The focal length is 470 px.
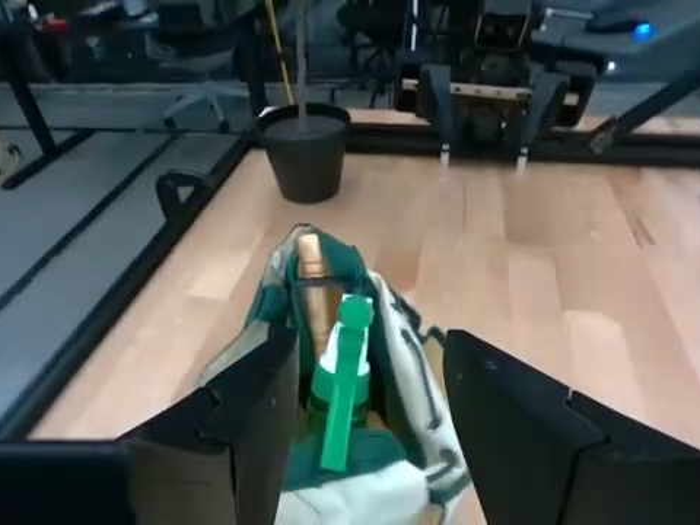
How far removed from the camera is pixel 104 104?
3237 millimetres

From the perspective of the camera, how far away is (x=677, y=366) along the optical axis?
408 millimetres

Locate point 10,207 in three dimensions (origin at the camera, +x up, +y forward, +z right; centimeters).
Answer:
(27.2, 224.1, -168.3)

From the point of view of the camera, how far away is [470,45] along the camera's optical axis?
470mm

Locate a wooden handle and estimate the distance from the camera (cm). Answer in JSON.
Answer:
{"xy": [311, 270], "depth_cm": 30.7}

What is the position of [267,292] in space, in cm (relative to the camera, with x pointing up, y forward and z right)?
(-1.8, 28.6, -5.1)

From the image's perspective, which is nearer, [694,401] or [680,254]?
[694,401]

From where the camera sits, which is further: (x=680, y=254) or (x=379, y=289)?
(x=680, y=254)

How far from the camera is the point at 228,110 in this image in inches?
118.66

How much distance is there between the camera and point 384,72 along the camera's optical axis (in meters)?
3.301

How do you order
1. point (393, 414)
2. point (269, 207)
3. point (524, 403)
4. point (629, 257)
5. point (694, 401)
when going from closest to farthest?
1. point (524, 403)
2. point (393, 414)
3. point (694, 401)
4. point (629, 257)
5. point (269, 207)

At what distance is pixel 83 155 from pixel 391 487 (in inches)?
118.03

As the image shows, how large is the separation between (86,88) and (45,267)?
2.282m

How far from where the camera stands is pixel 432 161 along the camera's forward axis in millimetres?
704

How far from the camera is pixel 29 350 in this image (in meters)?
1.519

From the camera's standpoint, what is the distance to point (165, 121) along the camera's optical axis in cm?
292.3

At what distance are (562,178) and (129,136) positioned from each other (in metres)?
2.815

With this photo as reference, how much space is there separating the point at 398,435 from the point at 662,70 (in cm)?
345.1
